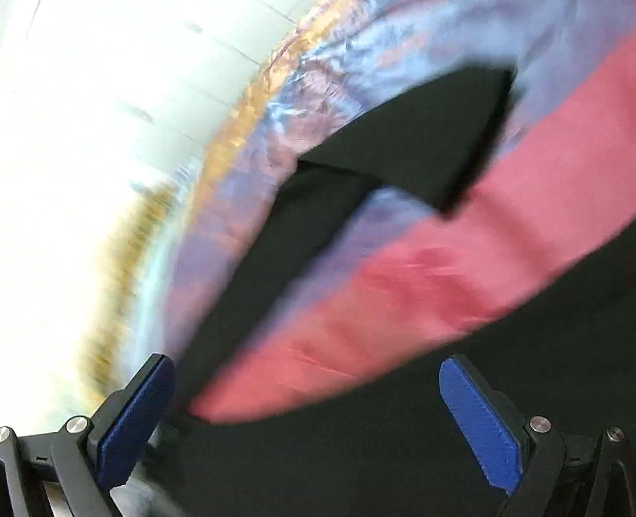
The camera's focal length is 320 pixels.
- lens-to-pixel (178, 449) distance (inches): 14
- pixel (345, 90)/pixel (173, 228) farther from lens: pixel (173, 228)
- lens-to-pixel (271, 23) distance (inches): 65
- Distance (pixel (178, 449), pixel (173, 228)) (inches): 43
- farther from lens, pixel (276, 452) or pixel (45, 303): pixel (45, 303)
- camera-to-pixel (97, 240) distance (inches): 55
